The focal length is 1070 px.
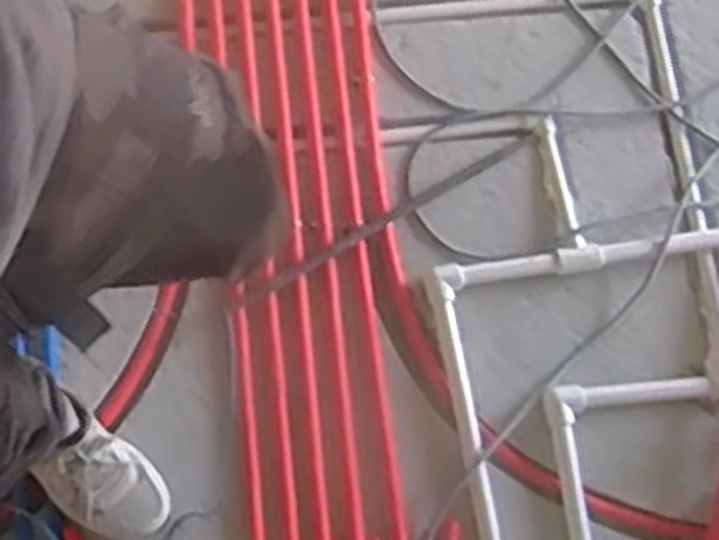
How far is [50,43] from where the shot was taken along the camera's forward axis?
1.867 feet

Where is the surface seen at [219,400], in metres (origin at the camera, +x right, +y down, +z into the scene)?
(-0.191, 0.176, 1.436)

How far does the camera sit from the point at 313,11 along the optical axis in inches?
60.81

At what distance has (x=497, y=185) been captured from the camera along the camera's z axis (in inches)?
60.10

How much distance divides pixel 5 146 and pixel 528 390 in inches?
41.70

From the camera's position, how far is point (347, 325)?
1.460m

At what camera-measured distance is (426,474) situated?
4.702ft

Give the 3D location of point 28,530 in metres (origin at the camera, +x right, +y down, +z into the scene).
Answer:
(-0.427, 0.335, 1.353)

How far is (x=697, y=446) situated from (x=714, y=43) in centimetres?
58.6

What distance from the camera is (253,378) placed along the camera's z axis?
1435 mm

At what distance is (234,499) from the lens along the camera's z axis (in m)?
1.411

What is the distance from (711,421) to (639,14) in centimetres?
59.2

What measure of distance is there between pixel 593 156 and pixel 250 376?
57.6cm

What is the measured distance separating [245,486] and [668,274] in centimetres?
65.7

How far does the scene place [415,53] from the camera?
1556 millimetres

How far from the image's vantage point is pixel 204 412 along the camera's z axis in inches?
56.45

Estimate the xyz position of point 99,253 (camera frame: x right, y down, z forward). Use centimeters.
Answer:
(-17.0, -1.1, 68.5)

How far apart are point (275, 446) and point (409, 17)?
64.8 centimetres
